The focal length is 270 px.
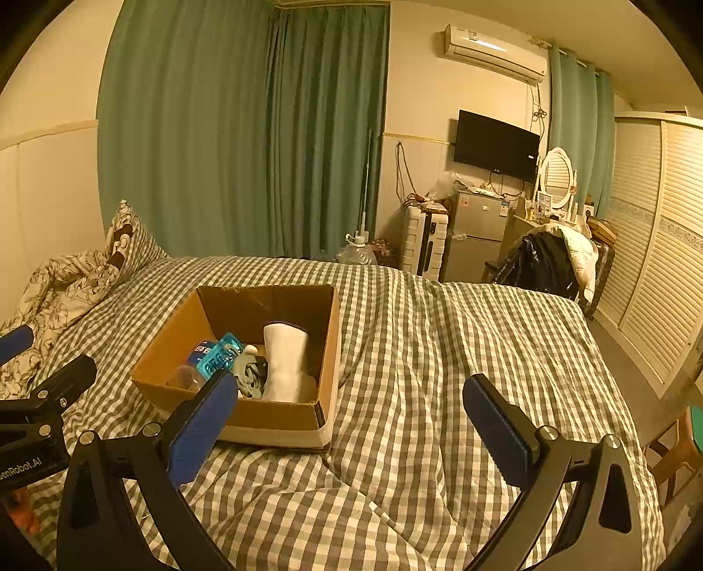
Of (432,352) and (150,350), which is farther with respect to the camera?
(432,352)

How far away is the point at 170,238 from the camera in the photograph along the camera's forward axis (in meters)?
1.060

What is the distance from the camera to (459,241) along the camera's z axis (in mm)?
1723

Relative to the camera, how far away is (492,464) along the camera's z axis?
0.230m

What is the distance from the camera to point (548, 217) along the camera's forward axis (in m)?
1.660

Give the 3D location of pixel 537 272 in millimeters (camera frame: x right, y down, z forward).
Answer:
(851, -101, 1021)

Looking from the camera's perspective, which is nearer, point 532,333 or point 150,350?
point 150,350

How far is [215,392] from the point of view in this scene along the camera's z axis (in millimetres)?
87

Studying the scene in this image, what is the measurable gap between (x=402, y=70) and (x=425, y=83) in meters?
0.219

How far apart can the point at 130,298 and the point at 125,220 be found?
21.5 centimetres

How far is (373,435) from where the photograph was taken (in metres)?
0.279

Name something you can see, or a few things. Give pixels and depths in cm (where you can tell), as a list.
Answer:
- white suitcase [424, 246]: 174.1 cm
- white rolled sock [286, 360]: 28.5 cm
- blue packet [220, 356]: 31.2 cm
- small fridge [477, 233]: 168.4 cm
- louvred wardrobe [650, 246]

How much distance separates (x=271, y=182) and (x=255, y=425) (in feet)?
7.144

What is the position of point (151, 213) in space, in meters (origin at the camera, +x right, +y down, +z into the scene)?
(-0.866, -0.351, 0.902)

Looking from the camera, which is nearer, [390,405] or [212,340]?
[390,405]

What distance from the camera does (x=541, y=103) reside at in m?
1.419

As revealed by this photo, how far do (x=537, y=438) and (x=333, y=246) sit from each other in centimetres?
230.5

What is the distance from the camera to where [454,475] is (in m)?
0.237
